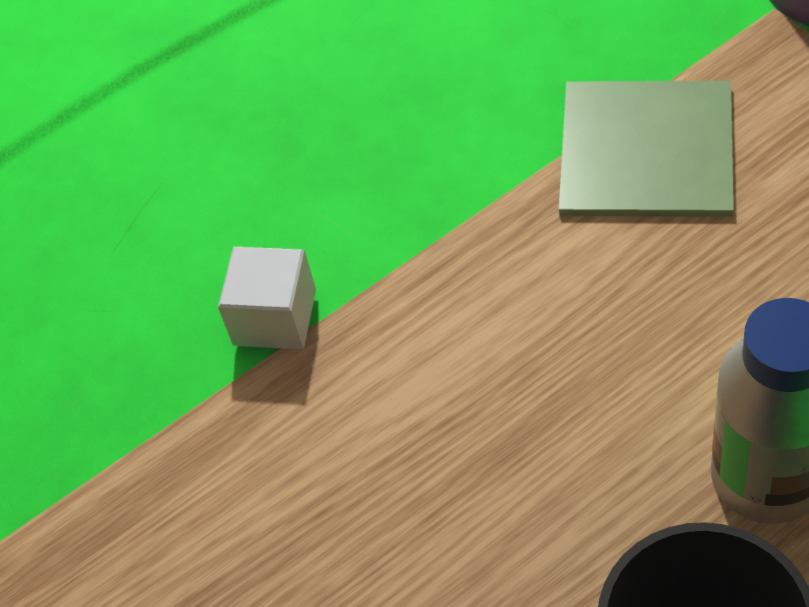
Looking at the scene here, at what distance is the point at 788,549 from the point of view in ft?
1.899

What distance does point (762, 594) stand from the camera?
1.681 ft

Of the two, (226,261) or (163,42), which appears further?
(163,42)

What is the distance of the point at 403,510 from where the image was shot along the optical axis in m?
0.608

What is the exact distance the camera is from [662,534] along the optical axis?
0.494 metres

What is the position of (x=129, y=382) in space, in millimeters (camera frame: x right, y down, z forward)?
(-119, 34, 663)

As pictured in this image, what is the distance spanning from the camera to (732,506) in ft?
1.929

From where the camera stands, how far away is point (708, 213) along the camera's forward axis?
26.36 inches

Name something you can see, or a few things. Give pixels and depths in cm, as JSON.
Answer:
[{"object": "tile", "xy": [647, 149], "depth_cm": 69.1}]

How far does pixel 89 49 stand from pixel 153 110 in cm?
5.9

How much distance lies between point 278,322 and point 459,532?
0.387ft

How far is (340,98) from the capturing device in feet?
2.435

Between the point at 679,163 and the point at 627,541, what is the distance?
0.607ft

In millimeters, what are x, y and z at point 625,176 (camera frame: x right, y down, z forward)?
(99, -57, 683)

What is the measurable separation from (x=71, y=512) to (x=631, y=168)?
28.5 cm

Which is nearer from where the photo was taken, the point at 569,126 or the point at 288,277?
the point at 288,277

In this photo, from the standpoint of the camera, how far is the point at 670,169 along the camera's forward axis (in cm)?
68.3

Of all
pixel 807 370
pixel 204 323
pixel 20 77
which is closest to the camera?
pixel 807 370
